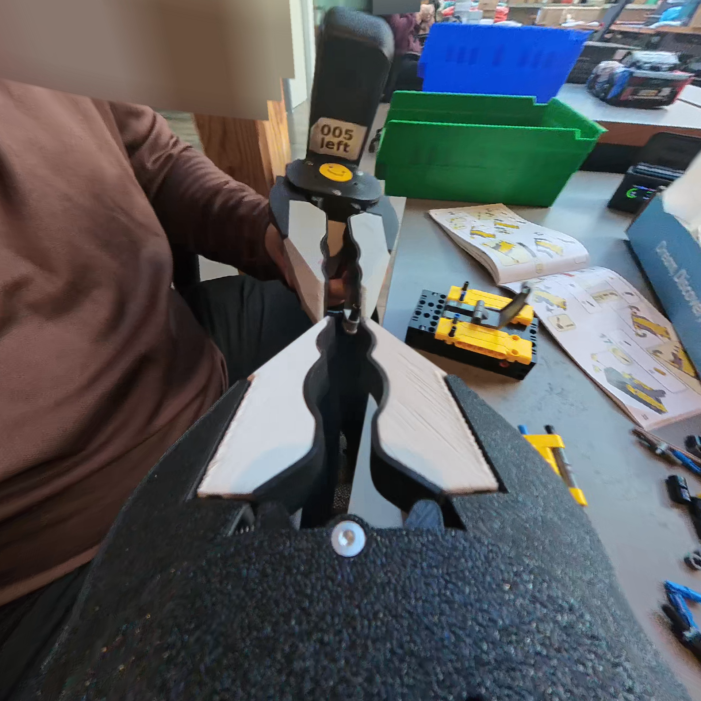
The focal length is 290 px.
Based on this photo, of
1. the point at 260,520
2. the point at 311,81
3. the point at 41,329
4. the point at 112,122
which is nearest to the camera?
the point at 260,520

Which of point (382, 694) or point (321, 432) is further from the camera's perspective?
point (321, 432)

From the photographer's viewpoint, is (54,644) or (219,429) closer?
(219,429)

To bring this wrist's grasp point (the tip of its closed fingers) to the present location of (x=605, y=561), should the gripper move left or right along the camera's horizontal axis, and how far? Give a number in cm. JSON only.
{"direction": "right", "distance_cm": 4.6}

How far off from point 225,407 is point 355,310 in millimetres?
92

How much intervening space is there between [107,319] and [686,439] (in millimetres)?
444

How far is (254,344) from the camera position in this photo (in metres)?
0.425

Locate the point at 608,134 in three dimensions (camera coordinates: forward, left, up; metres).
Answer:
(0.531, -0.466, 0.390)

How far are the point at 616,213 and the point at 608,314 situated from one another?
11.04 inches

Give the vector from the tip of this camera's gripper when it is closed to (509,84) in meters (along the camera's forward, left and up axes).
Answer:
(0.437, -0.319, 0.519)

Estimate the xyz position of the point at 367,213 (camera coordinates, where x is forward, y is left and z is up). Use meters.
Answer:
(0.214, -0.013, 0.100)

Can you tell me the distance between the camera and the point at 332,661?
0.039m

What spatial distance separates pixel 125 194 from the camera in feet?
0.846

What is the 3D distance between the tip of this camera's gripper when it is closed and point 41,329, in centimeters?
20.3

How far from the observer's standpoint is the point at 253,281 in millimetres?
474

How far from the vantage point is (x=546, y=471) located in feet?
0.222

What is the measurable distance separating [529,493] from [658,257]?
0.429m

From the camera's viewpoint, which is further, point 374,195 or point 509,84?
point 509,84

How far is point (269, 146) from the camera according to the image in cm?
73.0

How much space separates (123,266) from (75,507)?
0.607ft

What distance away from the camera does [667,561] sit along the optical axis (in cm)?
16.8

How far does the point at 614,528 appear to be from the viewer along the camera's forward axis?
0.179 metres

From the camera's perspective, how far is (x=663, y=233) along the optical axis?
330mm

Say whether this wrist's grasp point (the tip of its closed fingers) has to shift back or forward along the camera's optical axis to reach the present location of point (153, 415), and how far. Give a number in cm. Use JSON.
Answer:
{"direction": "forward", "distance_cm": 9.0}

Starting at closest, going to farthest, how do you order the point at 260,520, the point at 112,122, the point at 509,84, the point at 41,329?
the point at 260,520 < the point at 41,329 < the point at 112,122 < the point at 509,84

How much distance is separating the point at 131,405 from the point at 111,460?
40mm

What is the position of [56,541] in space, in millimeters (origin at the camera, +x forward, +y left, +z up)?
(209, 209, -136)
